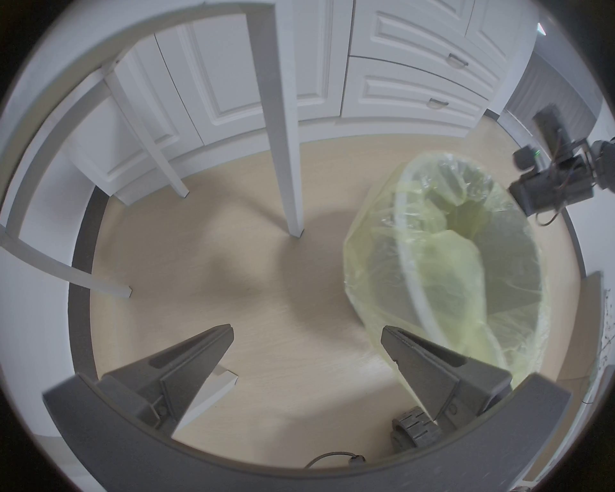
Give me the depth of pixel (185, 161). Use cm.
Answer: 39.8 centimetres
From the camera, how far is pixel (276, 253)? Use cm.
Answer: 35.0 centimetres
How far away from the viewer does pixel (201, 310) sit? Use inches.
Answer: 11.9 inches
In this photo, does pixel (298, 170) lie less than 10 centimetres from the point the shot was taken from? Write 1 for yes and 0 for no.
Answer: 0
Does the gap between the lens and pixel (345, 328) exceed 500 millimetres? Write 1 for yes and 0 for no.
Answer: 0
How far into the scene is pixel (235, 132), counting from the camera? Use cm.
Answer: 37.5 centimetres
